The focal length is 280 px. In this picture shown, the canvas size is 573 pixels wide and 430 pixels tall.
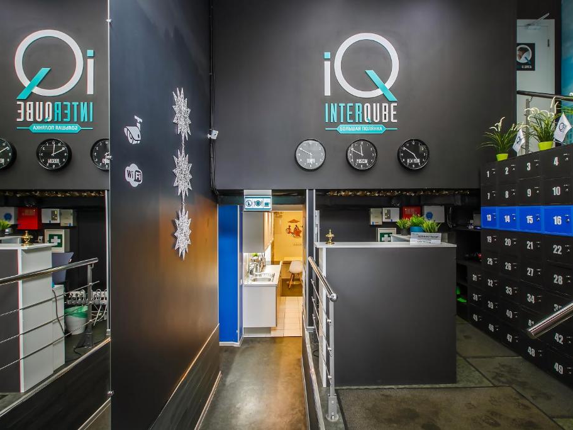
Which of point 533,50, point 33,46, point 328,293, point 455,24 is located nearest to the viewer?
point 33,46

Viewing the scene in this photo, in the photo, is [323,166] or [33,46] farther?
[323,166]

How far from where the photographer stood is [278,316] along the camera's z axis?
640cm

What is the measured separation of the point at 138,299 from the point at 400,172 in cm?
343

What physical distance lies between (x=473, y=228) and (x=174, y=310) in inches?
181

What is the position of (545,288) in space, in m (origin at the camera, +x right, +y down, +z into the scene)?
(2.91, 0.82, 2.97)

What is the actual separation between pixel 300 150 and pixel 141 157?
2.27m

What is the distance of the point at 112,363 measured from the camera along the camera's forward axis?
1.61 meters

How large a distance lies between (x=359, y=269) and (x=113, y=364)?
206 cm

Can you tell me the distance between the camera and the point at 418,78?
376cm

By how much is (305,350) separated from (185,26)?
3973 millimetres

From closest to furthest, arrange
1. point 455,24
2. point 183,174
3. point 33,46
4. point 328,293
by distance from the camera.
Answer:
point 33,46, point 328,293, point 183,174, point 455,24

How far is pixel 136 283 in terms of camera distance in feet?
6.03

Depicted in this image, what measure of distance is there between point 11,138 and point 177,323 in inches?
70.4

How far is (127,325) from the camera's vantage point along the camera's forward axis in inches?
68.2

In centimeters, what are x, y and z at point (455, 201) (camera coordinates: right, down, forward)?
(261, -22, 413)

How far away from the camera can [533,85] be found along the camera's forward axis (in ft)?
15.5

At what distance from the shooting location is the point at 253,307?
5370 millimetres

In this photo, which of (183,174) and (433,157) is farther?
(433,157)

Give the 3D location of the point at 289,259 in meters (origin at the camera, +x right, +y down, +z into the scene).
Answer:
(0.16, 1.80, 11.36)

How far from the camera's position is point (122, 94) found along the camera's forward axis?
1.70 meters

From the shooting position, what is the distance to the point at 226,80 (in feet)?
12.6

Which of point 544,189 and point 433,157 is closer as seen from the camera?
point 544,189
